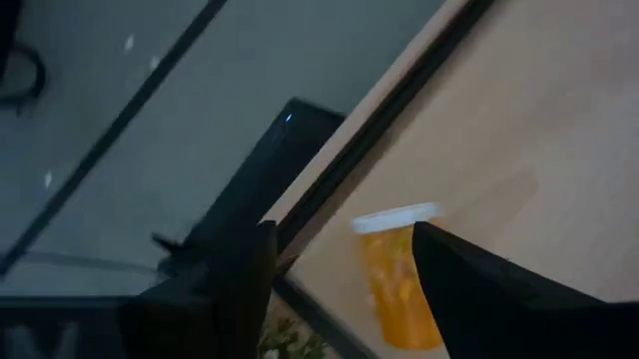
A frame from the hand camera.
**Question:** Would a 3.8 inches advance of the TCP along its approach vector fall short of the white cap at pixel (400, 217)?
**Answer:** No.

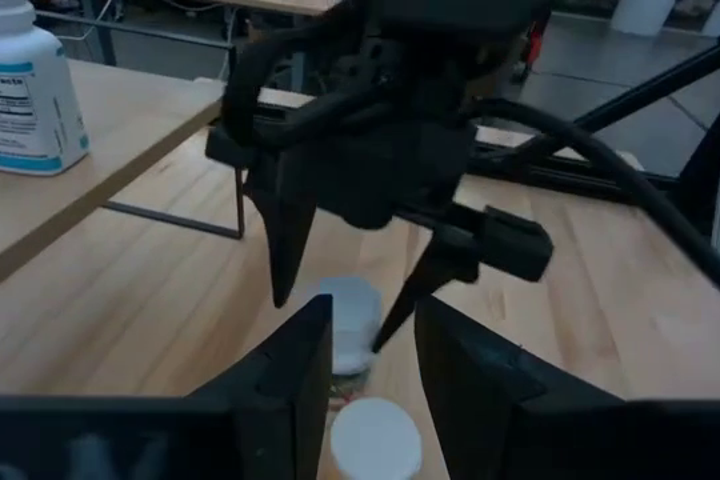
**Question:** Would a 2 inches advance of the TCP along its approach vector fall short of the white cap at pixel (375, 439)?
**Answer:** Yes.

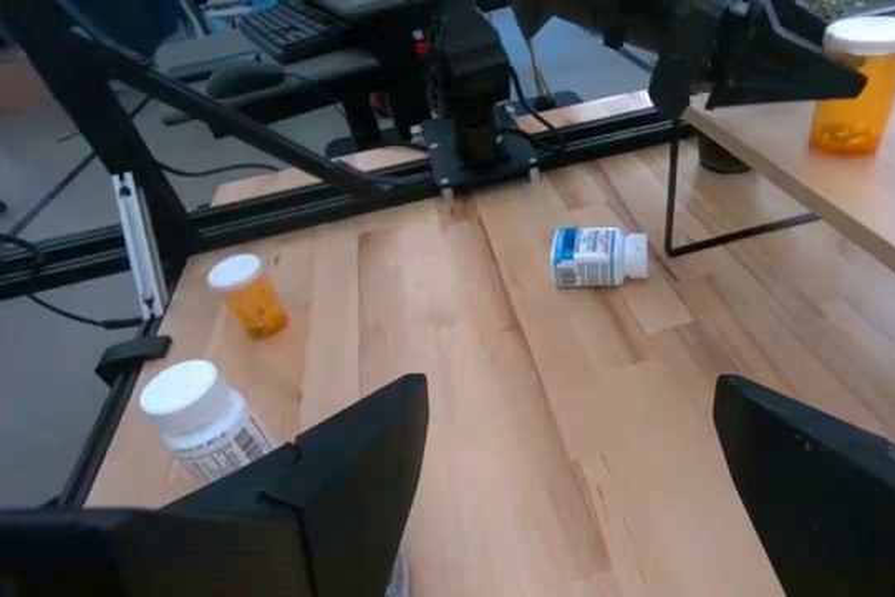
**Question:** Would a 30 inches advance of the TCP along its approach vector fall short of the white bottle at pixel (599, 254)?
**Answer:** No.

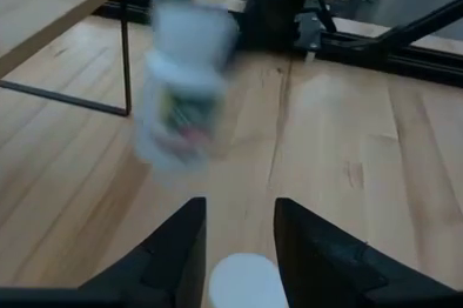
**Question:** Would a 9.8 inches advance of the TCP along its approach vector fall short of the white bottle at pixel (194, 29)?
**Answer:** No.

